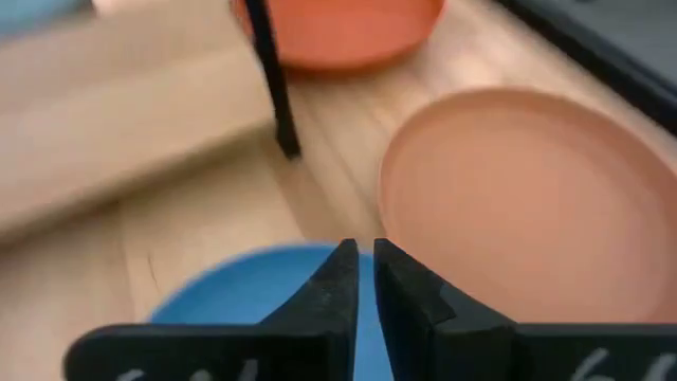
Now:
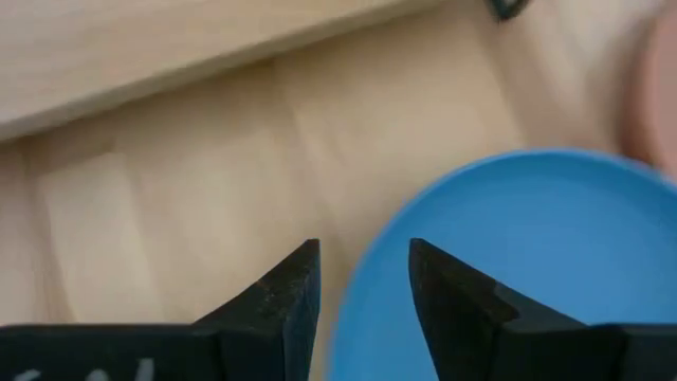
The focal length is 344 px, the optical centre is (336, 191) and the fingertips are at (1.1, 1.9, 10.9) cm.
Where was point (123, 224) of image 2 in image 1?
out of view
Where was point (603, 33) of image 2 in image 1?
[367, 159]
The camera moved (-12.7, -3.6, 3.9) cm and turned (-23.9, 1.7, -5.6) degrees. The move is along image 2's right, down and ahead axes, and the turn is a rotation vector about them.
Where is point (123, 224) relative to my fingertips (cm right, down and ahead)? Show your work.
Match in image 1: out of view, so can't triangulate
Depth by eye ~ 17.1 cm
Right of the camera = (x - centre x) * depth / focal length = (123 - 336) * 17.1 / 344 = -10.6 cm
Down from the camera = (y - centre y) * depth / focal length = (224 - 191) * 17.1 / 344 = 1.6 cm
Offset = (right, down, depth) - fingertips = (-10.6, 1.6, 17.1) - (1.1, 1.9, 10.9) = (-11.7, -0.3, 6.2) cm
Is that point where the fingertips would close? no
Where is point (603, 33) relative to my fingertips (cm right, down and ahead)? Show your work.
Match in image 1: (367, 159)
Lens distortion: small
With the camera's turn undone = (367, 159) rotated by (23.9, -1.7, 5.6) degrees = (371, 3)
Disparity in x = 371 - 603 = -232 px
Pixels from centre = 371 - 336 = 35 px
Depth = (focal length * move right - pixels from centre * move ahead) / disparity = (344 * (-12.7) - 35 * 3.9) / (-232) = (-4368.8 - 136.5) / (-232) = -4505.3 / (-232) = 19.4 cm
Right of the camera ~ 15.3 cm
Down from the camera ~ -9.1 cm
Offset = (right, down, depth) - fingertips = (15.3, -9.1, 19.4) - (1.1, 1.9, 10.9) = (14.2, -11.0, 8.5) cm
Is that point where the fingertips would close? no
